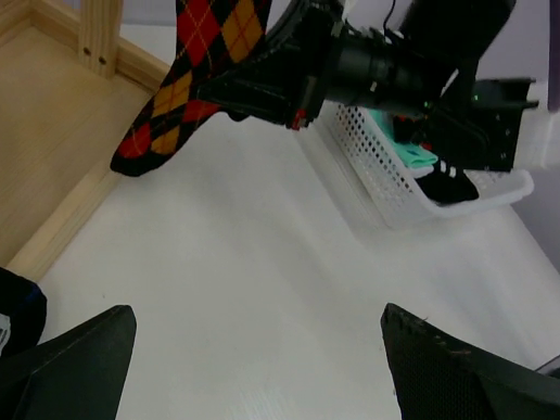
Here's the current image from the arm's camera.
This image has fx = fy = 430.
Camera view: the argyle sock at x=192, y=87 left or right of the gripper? left
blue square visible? no
